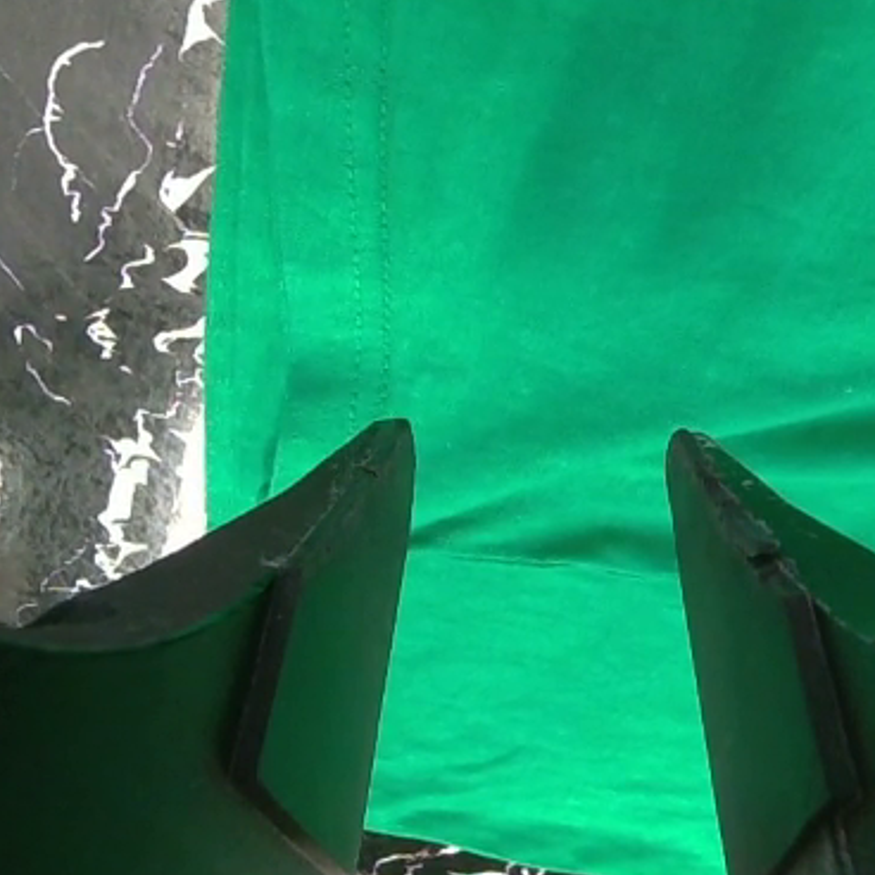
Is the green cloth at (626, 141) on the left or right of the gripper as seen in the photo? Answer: For the green cloth at (626, 141), it's right.
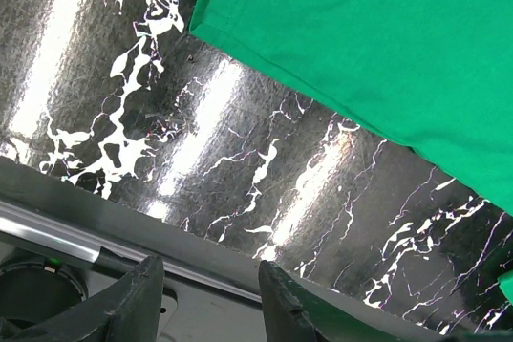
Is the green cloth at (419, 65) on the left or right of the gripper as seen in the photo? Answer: For the green cloth at (419, 65), it's right.
